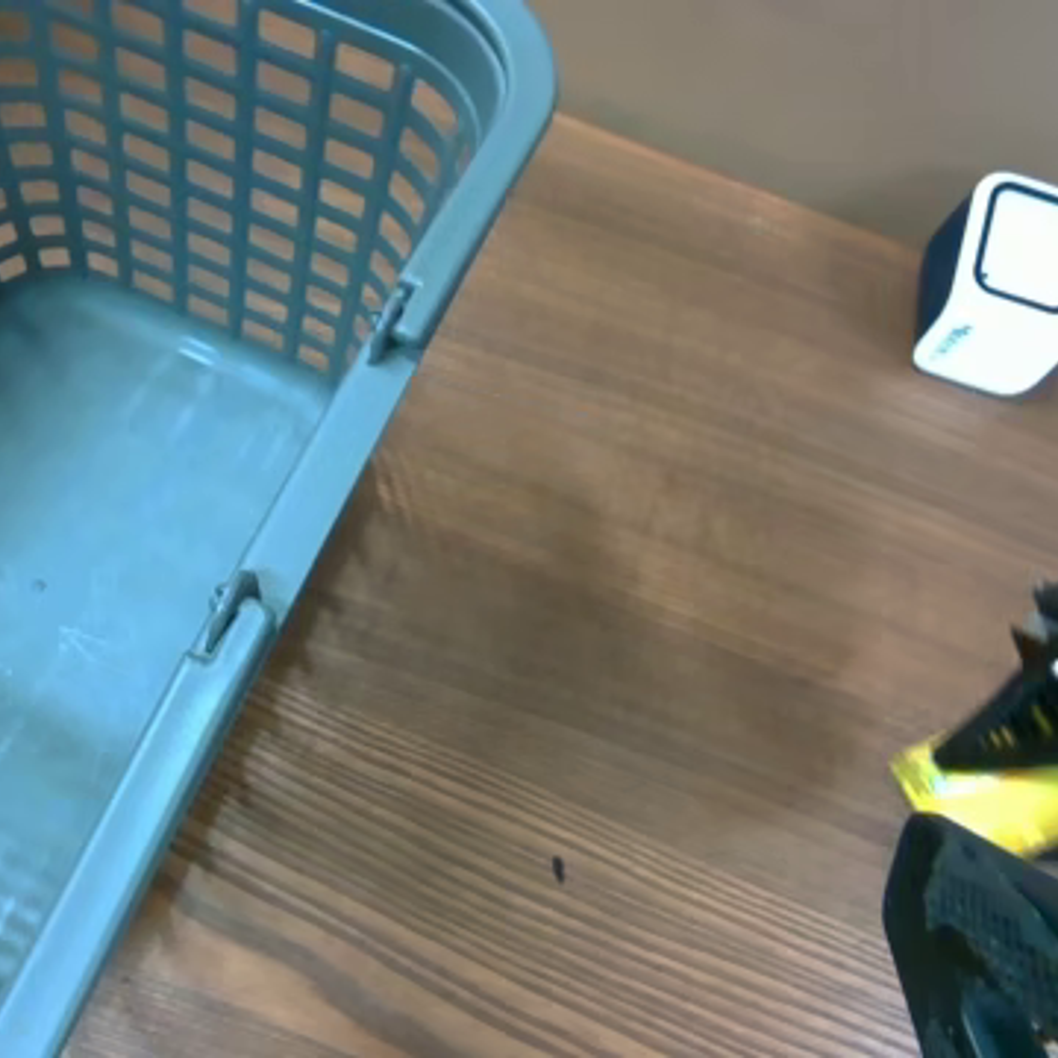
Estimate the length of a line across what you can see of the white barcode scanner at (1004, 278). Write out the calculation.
Real size ≈ 14.6 cm
Edge pixels: (977, 390), (1030, 176)
Size in the image = √((1030 − 977)² + (390 − 176)²) = 220 px
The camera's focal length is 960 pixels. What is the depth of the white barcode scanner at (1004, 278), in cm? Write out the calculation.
Distance = focal length × real size ÷ size in the image = 960 × 14.6 ÷ 220 = 63.7 cm
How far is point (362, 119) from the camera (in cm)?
41.1
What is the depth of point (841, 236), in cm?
72.5
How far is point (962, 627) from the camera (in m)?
0.586
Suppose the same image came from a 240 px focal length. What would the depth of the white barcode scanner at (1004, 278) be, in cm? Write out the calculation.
Distance = focal length × real size ÷ size in the image = 240 × 14.6 ÷ 220 = 15.9 cm
